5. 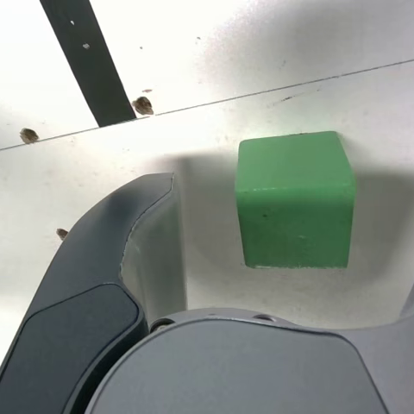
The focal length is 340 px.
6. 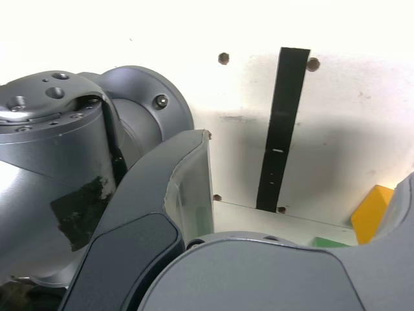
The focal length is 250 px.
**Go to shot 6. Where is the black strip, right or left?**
Right.

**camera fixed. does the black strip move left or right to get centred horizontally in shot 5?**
Right.

